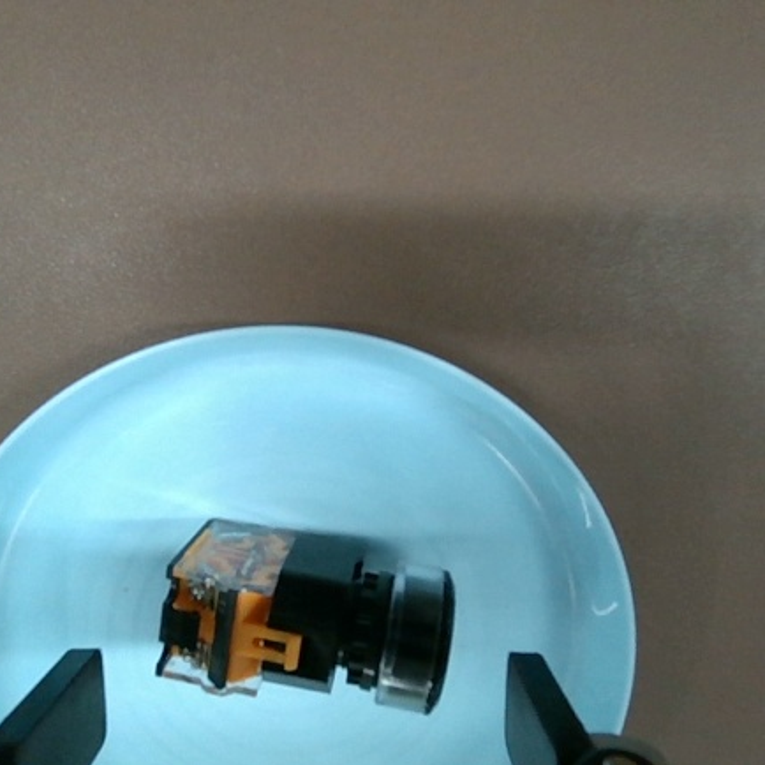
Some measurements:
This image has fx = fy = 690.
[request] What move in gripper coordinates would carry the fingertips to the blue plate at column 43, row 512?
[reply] 0.068 m to the left, 0.040 m up, 0.015 m forward.
